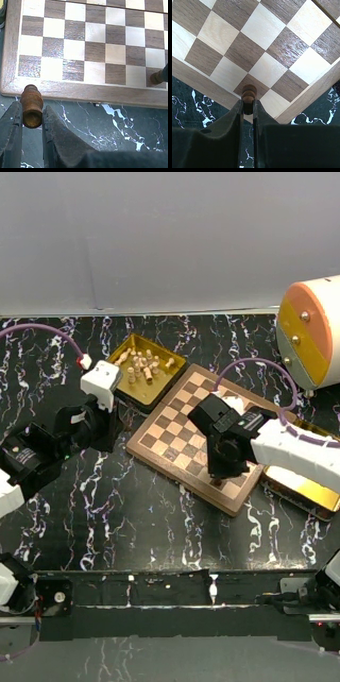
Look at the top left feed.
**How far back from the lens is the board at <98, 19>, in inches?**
around 14.1 in

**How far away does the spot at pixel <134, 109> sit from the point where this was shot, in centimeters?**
around 37.6 cm

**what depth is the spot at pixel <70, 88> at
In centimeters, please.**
around 32.7 cm

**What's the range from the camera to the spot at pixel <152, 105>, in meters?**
around 0.363 m

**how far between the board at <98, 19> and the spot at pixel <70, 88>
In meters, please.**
around 0.114 m

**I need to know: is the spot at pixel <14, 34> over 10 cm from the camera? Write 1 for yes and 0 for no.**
1

